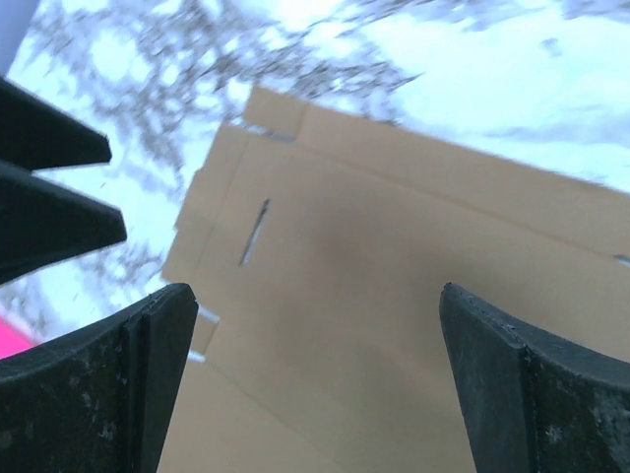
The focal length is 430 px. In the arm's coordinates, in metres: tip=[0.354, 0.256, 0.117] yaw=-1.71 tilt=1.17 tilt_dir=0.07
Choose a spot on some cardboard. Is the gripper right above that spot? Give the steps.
Cardboard: at (405, 214)
Where the gripper would land: (404, 313)
Error right in the image ≈ 0.003 m
Error up in the image ≈ 0.056 m
Image right, in the arm's axes = (cos(yaw), sin(yaw)) = (cos(-1.71), sin(-1.71)) = (-0.139, -0.990)
Image up, in the arm's axes = (-sin(yaw), cos(yaw)) = (0.990, -0.139)
Move = error right · image right + error up · image up = 0.003 · (-0.139, -0.990) + 0.056 · (0.990, -0.139) = (0.055, -0.011) m
Goal = tip + move = (0.354, 0.256) + (0.055, -0.011) = (0.409, 0.245) m
Distance to move = √(0.055² + (-0.011)²) = 0.056 m
Lined up (within 0.02 m)? 0.056 ≥ 0.02, so no
